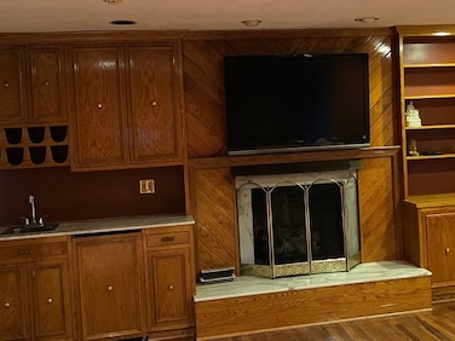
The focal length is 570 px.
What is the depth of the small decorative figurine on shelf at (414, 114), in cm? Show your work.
Edge pixels: (411, 101), (414, 127)
Actual size ≈ 23.7 cm
Apparent size = √((414 - 411)² + (127 - 101)²) = 26 px
Distance from the camera = focal length · actual size / apparent size = 570 · 23.7 / 26 = 519.6 cm
